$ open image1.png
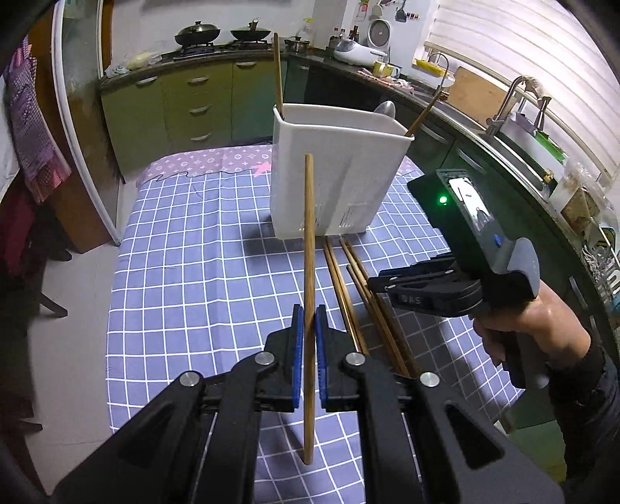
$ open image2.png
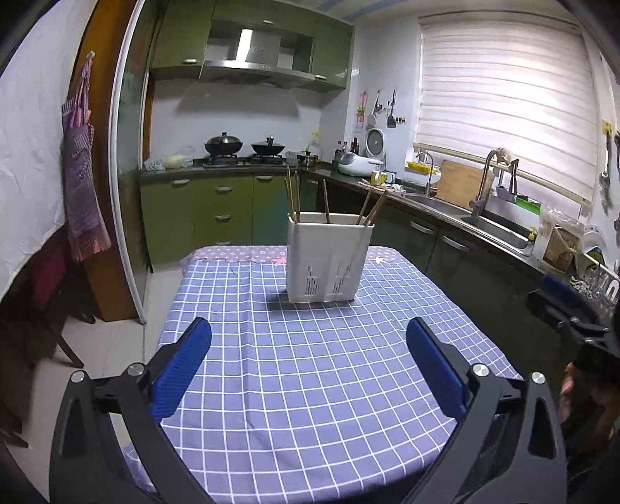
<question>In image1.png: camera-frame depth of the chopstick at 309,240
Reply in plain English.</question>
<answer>13 centimetres.</answer>
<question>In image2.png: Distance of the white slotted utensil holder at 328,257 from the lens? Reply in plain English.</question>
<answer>Maybe 41 centimetres.</answer>
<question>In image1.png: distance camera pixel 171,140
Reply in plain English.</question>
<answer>132 centimetres from the camera.</answer>
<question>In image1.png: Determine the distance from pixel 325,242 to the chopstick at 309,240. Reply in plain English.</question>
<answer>It's about 18 centimetres.</answer>
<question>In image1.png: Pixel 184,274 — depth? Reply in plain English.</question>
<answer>I'd estimate 26 centimetres.</answer>
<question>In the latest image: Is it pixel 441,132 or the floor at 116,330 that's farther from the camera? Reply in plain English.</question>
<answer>Farther: pixel 441,132</answer>
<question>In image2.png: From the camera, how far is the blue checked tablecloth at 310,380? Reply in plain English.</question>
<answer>About 29 centimetres.</answer>
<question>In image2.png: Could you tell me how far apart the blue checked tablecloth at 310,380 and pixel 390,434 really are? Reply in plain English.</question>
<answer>That's roughly 13 centimetres.</answer>
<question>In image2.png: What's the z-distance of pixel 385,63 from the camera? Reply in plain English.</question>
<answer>Maybe 151 centimetres.</answer>
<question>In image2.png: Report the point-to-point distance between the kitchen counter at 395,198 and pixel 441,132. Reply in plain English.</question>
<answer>It's about 83 centimetres.</answer>
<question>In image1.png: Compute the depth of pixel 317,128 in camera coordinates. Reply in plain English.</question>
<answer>It's 18 centimetres away.</answer>
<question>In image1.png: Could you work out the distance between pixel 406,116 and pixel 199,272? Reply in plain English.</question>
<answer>Around 97 centimetres, point to point.</answer>
